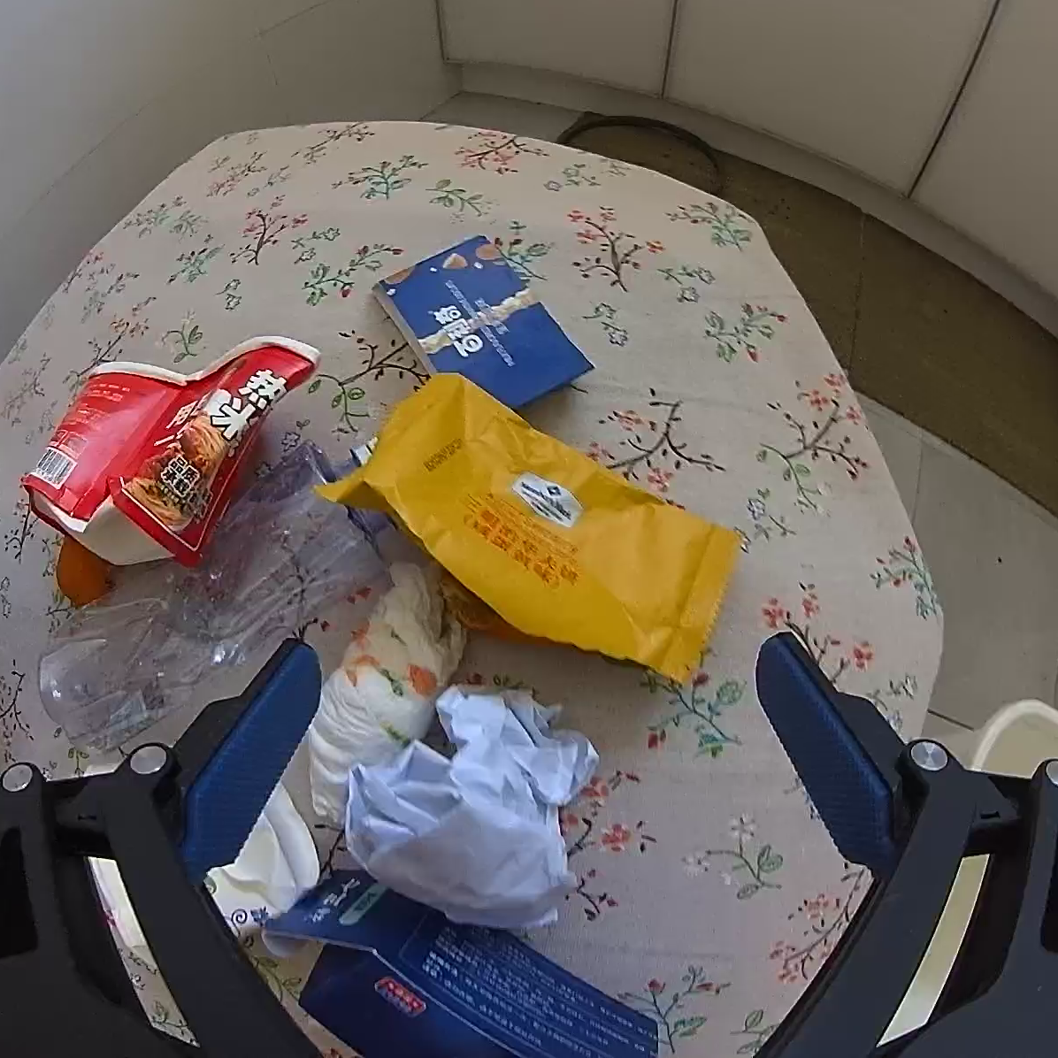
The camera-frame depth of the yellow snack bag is 18.2cm.
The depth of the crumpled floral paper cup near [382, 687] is 15.9cm.
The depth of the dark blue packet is 21.9cm.
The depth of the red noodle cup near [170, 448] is 14.4cm.
